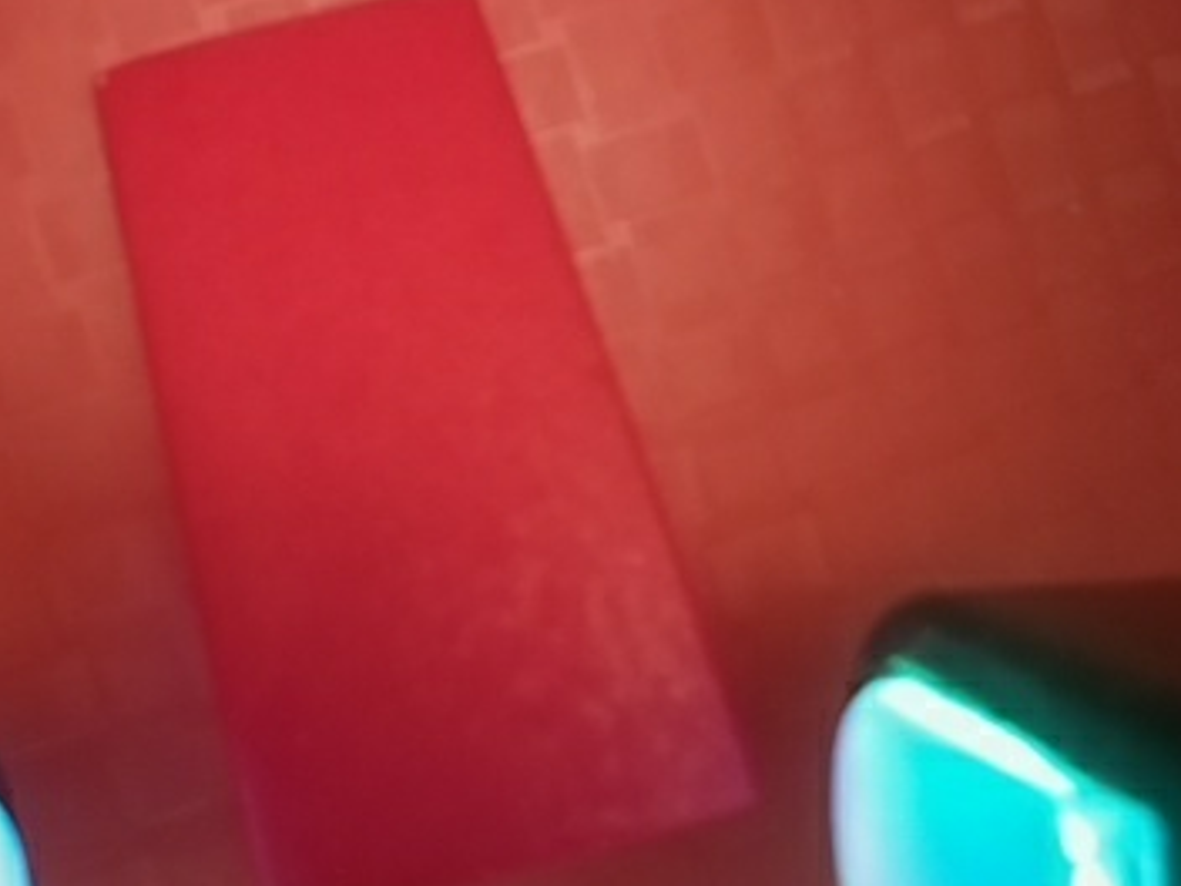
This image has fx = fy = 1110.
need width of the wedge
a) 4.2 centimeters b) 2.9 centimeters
b
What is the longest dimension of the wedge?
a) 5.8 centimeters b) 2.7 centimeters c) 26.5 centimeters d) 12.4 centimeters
a
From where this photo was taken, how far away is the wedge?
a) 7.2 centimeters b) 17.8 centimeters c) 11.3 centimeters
a
